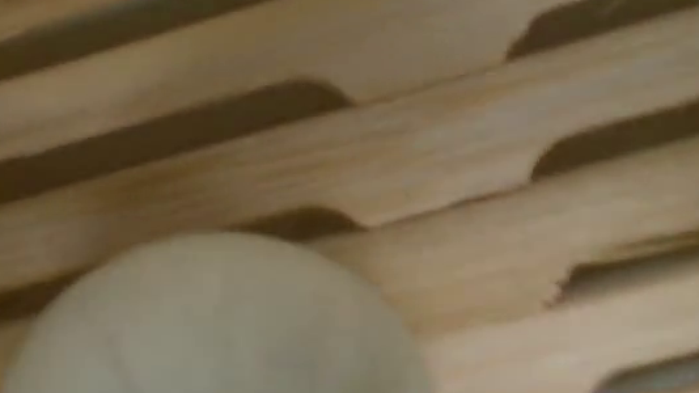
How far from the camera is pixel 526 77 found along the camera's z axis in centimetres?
13.9

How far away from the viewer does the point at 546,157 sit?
14.4 centimetres

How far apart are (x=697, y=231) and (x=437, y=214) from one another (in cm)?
3.0

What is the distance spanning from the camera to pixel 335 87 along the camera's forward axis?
0.456 ft

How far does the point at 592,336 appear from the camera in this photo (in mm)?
144

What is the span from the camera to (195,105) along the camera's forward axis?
0.14 metres

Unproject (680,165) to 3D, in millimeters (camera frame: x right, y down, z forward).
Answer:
(38, -3, 142)

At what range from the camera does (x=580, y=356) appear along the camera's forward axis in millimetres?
144

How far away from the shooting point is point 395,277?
14.2 centimetres

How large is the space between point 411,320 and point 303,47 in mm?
35

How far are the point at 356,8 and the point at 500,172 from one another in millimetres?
25

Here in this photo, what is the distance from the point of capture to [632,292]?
144 mm

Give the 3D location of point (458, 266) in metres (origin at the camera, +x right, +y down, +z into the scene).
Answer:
(0.013, 0.008, 0.142)

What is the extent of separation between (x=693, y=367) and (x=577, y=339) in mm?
14

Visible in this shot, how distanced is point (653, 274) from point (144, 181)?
0.06 meters

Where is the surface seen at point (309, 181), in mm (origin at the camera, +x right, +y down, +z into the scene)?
(-5, -2, 140)

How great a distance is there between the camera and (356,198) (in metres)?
0.14

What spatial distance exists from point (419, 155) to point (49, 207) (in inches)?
1.77
